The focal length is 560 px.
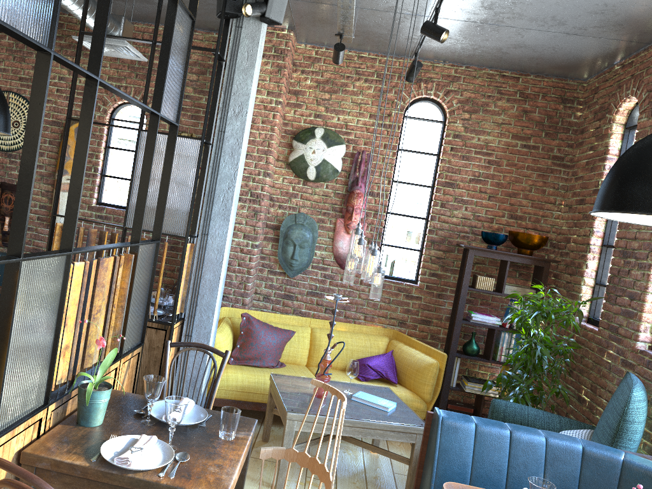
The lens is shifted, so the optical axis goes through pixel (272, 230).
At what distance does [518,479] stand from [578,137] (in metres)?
3.46

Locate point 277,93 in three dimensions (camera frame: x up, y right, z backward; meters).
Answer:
(1.23, 0.04, -5.07)

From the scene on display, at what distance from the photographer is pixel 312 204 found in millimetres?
5415

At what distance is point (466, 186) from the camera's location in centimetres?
524

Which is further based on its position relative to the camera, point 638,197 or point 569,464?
point 569,464

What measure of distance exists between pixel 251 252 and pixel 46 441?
3.16 metres

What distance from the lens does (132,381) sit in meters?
3.14

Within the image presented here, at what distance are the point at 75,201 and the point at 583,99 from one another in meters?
4.76

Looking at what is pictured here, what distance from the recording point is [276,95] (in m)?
5.07

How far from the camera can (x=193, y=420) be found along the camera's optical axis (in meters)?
2.49

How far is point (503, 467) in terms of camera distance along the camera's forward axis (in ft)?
9.00

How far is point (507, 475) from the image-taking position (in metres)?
2.74

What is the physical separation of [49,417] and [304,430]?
1.73m

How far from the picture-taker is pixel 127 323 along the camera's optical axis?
2869mm

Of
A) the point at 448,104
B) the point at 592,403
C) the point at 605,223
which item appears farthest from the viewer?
the point at 448,104

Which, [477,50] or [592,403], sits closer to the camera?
[592,403]

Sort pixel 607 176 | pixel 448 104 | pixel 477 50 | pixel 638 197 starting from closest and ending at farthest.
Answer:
pixel 638 197 < pixel 607 176 < pixel 477 50 < pixel 448 104

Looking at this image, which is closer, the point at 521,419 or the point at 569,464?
the point at 569,464

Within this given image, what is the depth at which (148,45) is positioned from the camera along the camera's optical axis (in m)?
5.57

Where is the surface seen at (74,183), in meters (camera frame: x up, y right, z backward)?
(0.18, -0.75, -2.12)

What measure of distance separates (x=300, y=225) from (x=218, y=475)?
3462 mm

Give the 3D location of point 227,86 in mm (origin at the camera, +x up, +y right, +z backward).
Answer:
(1008, -320, -3951)

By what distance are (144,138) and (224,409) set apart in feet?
6.77
